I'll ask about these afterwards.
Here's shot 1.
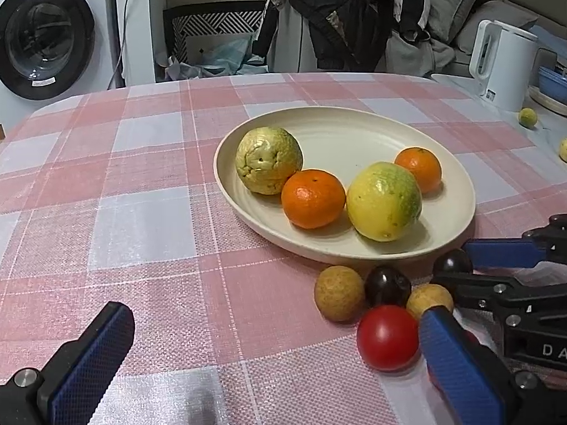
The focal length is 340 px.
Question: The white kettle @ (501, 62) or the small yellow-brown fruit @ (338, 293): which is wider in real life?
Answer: The white kettle.

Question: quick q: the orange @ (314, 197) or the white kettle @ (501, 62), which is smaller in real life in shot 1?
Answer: The orange.

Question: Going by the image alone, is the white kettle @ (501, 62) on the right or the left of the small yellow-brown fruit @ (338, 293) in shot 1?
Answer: Right.

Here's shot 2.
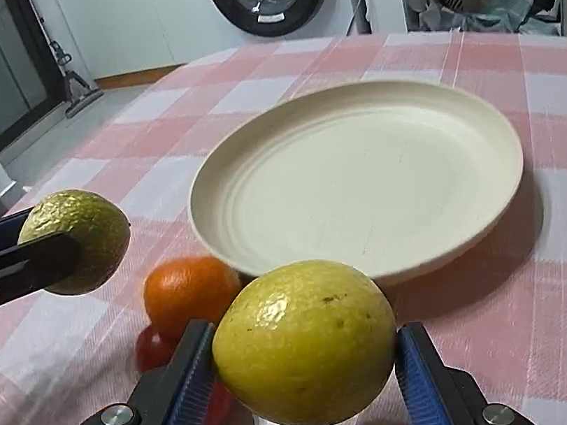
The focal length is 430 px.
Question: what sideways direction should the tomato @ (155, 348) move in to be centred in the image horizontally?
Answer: Right.

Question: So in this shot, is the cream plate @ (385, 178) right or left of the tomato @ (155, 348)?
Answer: Right.

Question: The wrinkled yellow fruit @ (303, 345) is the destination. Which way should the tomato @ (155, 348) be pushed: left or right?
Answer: Right.

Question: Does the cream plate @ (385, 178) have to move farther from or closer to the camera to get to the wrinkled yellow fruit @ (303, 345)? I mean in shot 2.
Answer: Closer.

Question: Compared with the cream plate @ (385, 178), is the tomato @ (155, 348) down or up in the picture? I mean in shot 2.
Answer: Down.

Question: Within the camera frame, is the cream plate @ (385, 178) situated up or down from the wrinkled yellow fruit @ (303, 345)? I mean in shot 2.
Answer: Up.

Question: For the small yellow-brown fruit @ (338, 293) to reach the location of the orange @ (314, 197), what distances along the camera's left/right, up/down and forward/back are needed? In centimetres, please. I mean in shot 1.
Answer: Left by 0.9cm, then up by 5.7cm, then forward by 5.4cm.

